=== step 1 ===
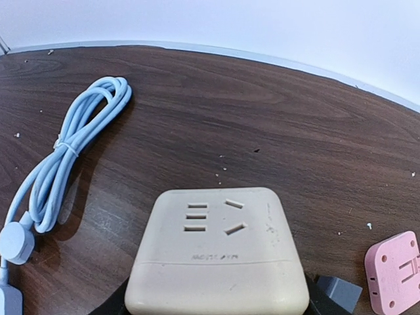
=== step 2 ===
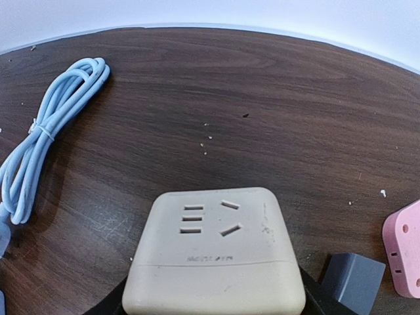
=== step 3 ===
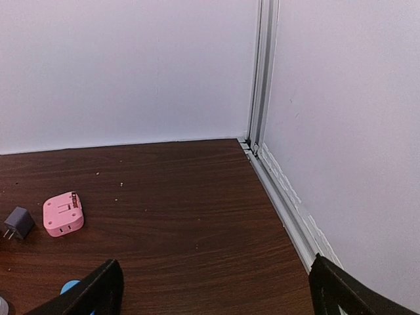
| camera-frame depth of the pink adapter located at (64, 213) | 24.1 centimeters |
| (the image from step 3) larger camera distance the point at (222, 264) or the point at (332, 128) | the point at (332, 128) |
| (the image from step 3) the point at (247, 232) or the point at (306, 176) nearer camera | the point at (247, 232) |
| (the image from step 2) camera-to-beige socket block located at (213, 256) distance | 6.7 centimeters |
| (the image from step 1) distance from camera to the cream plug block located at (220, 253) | 6.5 centimeters |
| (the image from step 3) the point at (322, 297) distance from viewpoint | 7.8 centimeters |
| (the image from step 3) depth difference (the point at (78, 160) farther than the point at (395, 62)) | 23.4 centimeters |
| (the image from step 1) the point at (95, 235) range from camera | 16.2 centimeters |
